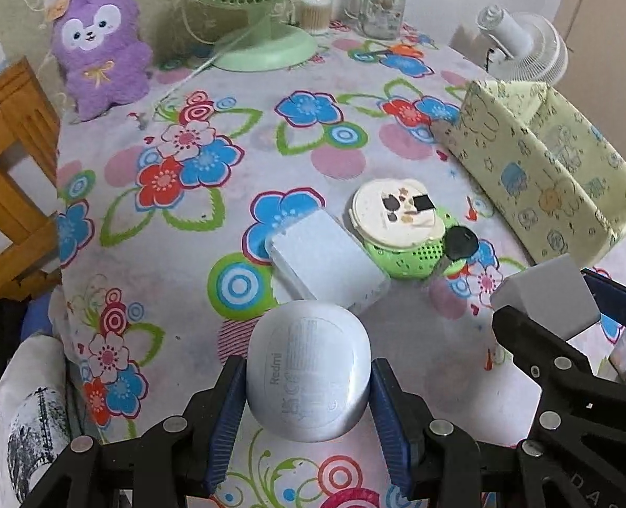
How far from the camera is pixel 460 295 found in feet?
0.828

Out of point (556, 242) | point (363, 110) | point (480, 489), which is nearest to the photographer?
point (480, 489)

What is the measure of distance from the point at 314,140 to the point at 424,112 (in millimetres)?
164

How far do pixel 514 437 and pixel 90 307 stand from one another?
377 millimetres

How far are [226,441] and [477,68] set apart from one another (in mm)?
669

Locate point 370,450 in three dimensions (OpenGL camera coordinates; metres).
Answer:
(0.041, -0.135, -0.191)

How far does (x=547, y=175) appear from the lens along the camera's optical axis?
0.718ft

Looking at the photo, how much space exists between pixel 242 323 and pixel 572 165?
16.53 inches

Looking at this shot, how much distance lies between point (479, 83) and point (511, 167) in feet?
0.296

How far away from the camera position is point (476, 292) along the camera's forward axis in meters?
0.254

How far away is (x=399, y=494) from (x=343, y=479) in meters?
0.043

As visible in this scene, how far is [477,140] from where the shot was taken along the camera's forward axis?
0.944 feet

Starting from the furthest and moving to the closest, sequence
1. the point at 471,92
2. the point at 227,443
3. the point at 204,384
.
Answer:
the point at 471,92 > the point at 204,384 > the point at 227,443

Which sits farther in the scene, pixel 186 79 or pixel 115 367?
pixel 186 79

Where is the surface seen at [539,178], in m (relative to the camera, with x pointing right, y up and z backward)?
(0.200, 0.071, -0.230)

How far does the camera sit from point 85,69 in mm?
311

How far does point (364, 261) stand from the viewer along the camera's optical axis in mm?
231

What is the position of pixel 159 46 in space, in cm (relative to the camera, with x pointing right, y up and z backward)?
(-26.3, 37.1, -43.3)

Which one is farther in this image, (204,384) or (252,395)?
(204,384)

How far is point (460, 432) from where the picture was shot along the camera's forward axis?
0.068 m

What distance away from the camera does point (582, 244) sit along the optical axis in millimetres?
204

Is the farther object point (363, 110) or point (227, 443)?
point (363, 110)

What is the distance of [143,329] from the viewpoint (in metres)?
0.228
